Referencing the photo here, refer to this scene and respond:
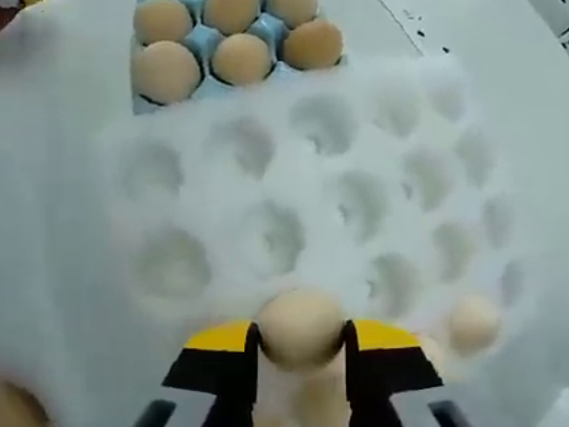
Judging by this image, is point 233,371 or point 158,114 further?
point 158,114

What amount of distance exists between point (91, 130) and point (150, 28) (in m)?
0.09

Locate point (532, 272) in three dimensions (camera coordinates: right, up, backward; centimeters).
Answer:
(20.6, -5.6, -16.5)

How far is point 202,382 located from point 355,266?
104 millimetres

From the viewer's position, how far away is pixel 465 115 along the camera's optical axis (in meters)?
0.18

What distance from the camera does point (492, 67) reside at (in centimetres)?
24.5

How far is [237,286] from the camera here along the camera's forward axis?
0.14 meters

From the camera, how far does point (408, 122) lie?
17.1 cm

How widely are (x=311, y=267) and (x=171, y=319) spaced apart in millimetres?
78

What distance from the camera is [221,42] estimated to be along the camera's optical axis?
16.3 cm

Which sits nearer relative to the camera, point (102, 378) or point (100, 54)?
point (102, 378)

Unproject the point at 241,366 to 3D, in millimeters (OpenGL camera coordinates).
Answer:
(-14, -49, -81)

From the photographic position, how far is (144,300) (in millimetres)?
128

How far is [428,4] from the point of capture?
0.25 m

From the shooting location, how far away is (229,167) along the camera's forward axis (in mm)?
149

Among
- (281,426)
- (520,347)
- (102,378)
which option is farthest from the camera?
(520,347)

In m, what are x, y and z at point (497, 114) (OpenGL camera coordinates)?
(0.230, 0.104, -0.227)

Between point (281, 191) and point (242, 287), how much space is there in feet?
0.18

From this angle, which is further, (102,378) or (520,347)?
(520,347)

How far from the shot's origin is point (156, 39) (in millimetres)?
153

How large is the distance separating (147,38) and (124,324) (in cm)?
19.5

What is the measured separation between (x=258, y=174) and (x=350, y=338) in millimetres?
95

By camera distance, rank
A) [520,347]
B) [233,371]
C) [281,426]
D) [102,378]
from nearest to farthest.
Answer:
[233,371]
[281,426]
[102,378]
[520,347]
